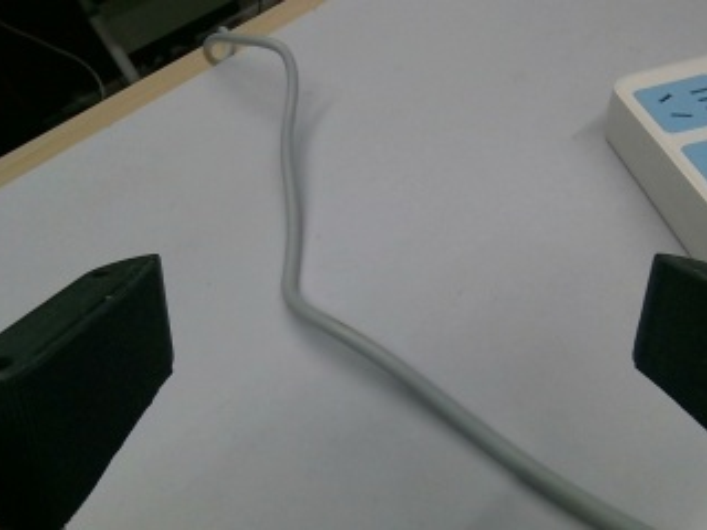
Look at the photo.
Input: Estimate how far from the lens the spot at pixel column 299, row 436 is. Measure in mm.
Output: Roughly 186 millimetres.
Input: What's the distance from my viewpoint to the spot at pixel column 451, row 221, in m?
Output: About 0.234 metres.
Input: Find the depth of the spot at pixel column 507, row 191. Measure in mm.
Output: That's 238 millimetres.
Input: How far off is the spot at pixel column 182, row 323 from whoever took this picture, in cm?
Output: Its depth is about 23.6 centimetres.
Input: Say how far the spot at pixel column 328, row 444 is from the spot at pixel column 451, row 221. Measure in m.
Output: approx 0.118 metres
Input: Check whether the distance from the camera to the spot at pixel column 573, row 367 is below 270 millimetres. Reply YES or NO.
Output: YES.
